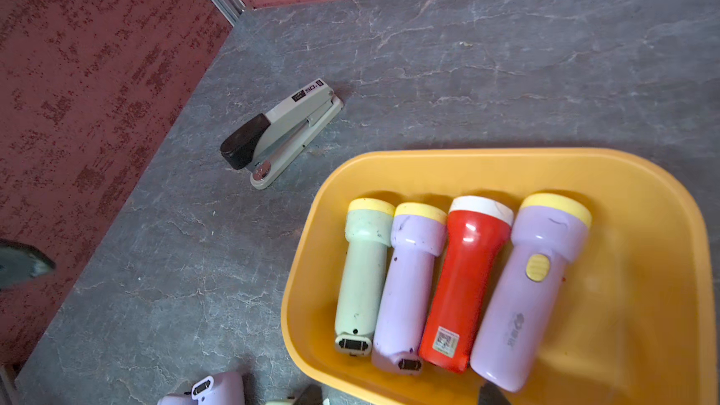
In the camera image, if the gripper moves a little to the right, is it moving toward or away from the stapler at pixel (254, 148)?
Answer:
Away from
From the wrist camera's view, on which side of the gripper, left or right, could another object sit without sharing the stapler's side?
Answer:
Right
